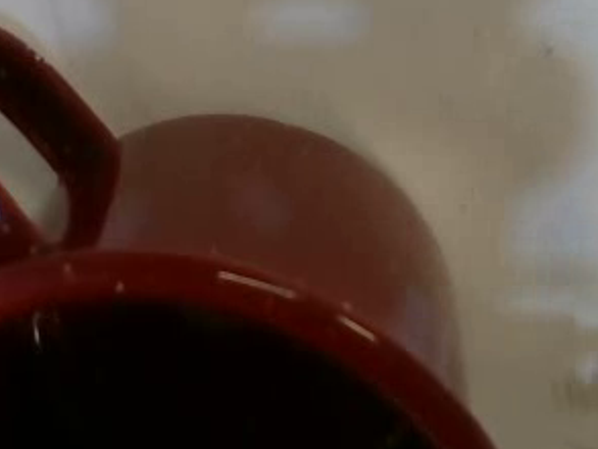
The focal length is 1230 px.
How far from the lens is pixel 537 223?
23.4 centimetres

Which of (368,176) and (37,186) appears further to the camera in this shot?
(37,186)

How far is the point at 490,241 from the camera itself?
236mm

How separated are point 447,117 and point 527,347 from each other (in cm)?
4.9

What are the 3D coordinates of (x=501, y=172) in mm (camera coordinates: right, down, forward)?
(37, -10, 231)

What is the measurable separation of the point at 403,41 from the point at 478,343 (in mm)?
62

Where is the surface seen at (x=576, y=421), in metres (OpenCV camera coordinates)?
(0.055, 0.039, 0.248)

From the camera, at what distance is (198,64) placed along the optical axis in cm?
22.8

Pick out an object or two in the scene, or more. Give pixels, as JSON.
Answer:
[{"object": "red mug", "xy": [250, 233]}]

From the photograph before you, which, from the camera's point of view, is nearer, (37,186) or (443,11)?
(443,11)

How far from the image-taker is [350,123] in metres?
0.23

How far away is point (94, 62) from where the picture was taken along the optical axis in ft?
0.75

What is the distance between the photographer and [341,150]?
0.23 m

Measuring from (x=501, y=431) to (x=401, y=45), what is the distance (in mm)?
81

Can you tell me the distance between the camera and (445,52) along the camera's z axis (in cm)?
22.4

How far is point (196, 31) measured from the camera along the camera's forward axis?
0.742 feet

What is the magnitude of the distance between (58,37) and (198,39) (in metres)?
0.03
